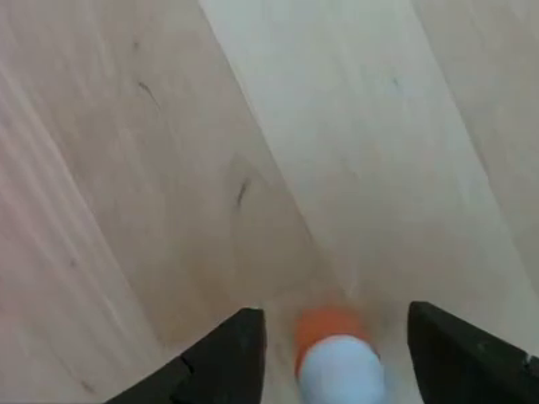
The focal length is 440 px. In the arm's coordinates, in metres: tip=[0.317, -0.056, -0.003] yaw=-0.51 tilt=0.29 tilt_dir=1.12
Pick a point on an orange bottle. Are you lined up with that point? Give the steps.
Orange bottle: at (338, 373)
Going straight down, the gripper lands at: (337, 318)
Offset right in the picture ~ -0.002 m
Offset up in the picture ~ -0.005 m
Picture right, in the arm's axes = (cos(yaw), sin(yaw)) = (cos(-0.51), sin(-0.51)) = (0.873, -0.488)
Picture up, in the arm's axes = (-sin(yaw), cos(yaw)) = (0.488, 0.873)
Move = offset right * picture right + offset up * picture up = -0.002 * (0.873, -0.488) + (-0.005) * (0.488, 0.873) = (-0.004, -0.003) m
Target = tip + move = (0.317, -0.056) + (-0.004, -0.003) = (0.313, -0.059) m
Length of the move = sqrt((-0.004)**2 + (-0.003)**2) = 0.005 m
Lined up (within 0.02 m)? 0.005 < 0.02, so yes
